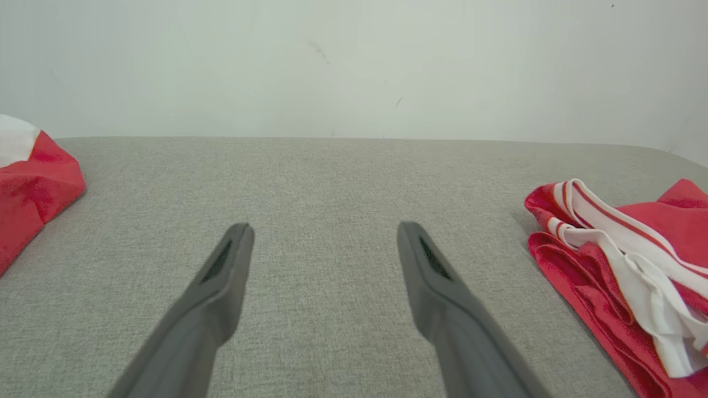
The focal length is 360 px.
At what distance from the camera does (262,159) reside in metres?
0.386

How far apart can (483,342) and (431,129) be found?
720 mm

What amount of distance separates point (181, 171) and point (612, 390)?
1.197 feet

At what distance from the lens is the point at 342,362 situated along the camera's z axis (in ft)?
0.665

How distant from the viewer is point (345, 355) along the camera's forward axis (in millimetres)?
207

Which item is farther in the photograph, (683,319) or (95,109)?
(95,109)

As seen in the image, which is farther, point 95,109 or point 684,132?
point 684,132

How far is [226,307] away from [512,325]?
0.215 metres

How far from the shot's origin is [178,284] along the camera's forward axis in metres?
0.226

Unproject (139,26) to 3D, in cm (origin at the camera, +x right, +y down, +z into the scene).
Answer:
(-34.2, -27.7, 53.4)

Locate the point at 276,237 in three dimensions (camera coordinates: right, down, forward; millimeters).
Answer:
(-59, 29, 276)

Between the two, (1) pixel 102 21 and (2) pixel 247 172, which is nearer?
(2) pixel 247 172

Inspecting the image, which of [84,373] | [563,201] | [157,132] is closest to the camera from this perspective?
[84,373]

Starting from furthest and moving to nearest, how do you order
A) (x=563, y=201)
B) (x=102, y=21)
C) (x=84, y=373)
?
(x=102, y=21) > (x=563, y=201) > (x=84, y=373)

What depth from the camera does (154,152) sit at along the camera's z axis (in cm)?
37.9

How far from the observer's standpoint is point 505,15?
2.182ft

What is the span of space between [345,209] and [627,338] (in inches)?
8.00

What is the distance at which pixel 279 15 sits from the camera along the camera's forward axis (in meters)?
0.576

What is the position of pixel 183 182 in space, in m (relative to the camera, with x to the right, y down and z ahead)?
(-0.160, -0.015, 0.328)

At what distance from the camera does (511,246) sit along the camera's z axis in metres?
0.306

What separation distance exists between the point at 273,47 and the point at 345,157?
314 mm

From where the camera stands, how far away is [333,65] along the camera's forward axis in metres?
0.642

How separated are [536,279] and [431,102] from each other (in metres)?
0.510
